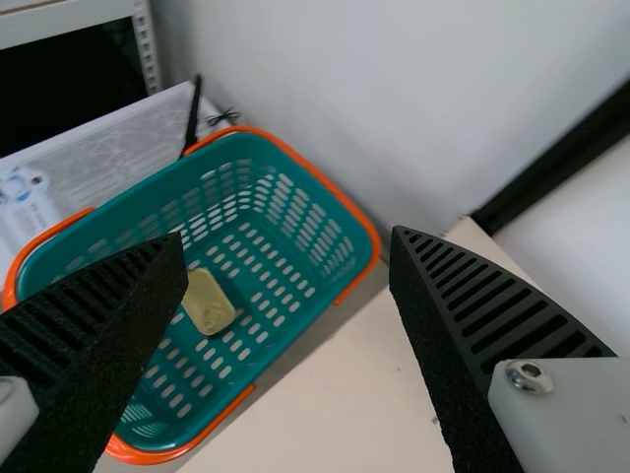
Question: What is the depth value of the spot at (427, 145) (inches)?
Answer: 22

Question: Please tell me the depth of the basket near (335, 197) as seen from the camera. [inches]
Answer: 21

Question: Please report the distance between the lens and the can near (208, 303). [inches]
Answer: 22

